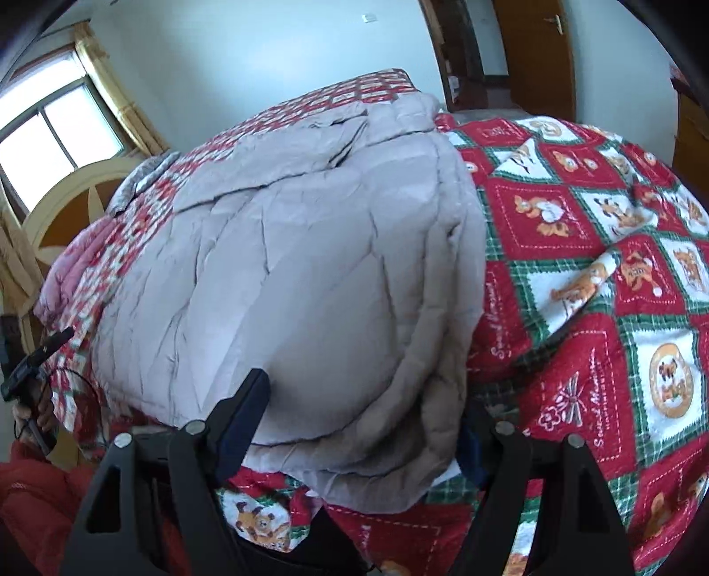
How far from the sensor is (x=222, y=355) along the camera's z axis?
184 millimetres

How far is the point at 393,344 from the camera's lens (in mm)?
111

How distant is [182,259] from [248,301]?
0.540 feet

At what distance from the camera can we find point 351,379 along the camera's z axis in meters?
0.108

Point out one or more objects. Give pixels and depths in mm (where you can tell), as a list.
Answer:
- coat [310, 266]: 172 mm
- window [49, 133]

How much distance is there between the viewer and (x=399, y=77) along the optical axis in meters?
0.799

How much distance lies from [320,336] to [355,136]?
0.998ft

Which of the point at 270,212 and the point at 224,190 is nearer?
the point at 270,212

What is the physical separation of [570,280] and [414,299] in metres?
0.114

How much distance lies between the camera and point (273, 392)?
119 millimetres

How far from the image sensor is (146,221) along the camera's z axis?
2.169 feet

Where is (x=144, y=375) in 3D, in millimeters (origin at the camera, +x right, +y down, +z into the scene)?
(-210, 77, 214)

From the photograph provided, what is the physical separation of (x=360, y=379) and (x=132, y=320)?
0.315 metres

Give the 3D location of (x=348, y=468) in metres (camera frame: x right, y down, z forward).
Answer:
(0.000, 0.068, 0.095)

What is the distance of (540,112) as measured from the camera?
1438mm

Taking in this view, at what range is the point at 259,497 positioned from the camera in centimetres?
16.8

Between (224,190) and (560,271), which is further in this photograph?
(224,190)

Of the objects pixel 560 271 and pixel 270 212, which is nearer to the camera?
pixel 560 271
